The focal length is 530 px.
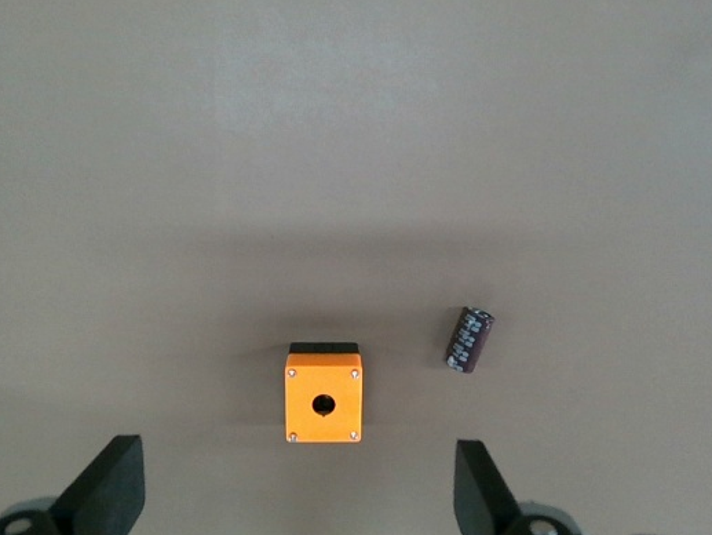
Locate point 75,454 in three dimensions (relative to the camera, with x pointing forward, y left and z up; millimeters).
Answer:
(566, 304, -202)

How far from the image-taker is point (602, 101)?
0.51 m

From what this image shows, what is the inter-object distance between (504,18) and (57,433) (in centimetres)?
61.6

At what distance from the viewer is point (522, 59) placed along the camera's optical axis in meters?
0.50

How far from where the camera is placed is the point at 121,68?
0.48 meters

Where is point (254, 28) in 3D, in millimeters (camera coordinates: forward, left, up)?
(478, 93, 218)

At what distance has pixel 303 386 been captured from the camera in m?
0.49

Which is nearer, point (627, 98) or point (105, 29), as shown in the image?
point (105, 29)

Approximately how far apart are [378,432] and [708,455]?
0.37 m

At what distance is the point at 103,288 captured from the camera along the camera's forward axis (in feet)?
1.73

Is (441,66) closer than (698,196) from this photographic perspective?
Yes

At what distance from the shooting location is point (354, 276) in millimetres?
536

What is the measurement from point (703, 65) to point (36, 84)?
24.66 inches

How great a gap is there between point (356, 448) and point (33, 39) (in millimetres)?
512

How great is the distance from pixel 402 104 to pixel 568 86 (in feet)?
0.52

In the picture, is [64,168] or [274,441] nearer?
[64,168]

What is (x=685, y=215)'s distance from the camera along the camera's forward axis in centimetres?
53.9

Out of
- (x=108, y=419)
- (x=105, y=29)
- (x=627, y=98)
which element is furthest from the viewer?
(x=108, y=419)

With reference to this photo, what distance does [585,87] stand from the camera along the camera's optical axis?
506 millimetres

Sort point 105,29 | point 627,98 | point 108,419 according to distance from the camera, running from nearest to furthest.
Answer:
point 105,29 < point 627,98 < point 108,419

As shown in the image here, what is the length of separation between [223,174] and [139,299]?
0.15 m

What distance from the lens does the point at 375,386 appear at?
1.853 ft

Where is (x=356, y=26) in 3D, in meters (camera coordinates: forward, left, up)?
(0.483, 0.000, 0.220)
